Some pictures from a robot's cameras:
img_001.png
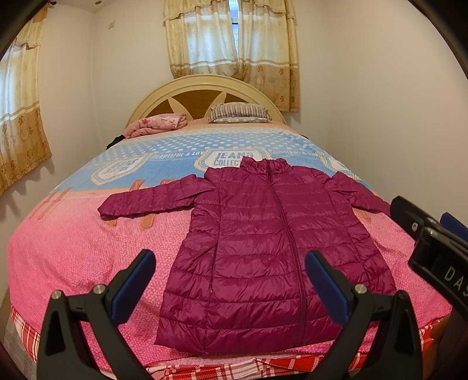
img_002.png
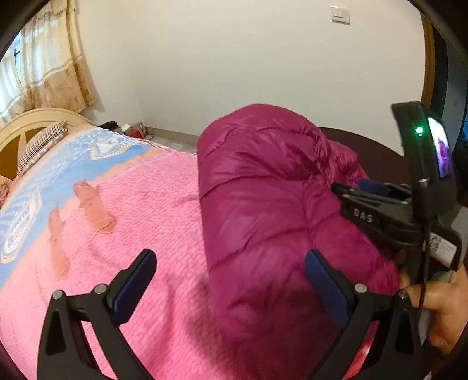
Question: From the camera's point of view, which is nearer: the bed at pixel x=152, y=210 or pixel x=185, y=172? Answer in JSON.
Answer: {"result": "bed at pixel x=152, y=210"}

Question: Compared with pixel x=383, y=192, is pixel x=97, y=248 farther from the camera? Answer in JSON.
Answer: {"result": true}

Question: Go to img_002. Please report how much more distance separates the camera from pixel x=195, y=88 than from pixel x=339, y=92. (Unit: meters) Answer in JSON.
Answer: {"result_m": 0.52}

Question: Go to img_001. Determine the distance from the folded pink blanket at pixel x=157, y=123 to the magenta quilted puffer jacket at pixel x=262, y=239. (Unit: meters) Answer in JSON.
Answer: {"result_m": 1.46}

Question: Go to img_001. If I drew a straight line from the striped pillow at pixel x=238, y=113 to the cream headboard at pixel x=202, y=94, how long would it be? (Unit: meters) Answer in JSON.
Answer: {"result_m": 0.52}

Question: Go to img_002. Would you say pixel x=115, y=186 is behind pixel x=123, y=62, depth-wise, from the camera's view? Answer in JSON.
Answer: {"result": false}

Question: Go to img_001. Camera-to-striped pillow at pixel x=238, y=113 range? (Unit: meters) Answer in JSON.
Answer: {"result_m": 1.60}

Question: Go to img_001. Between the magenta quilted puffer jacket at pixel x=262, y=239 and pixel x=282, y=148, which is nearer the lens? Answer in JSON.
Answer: {"result": "magenta quilted puffer jacket at pixel x=262, y=239"}

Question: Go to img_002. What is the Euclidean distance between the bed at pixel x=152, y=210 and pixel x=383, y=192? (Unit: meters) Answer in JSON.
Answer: {"result_m": 0.30}

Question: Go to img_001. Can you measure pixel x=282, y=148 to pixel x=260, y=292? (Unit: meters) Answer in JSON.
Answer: {"result_m": 0.81}

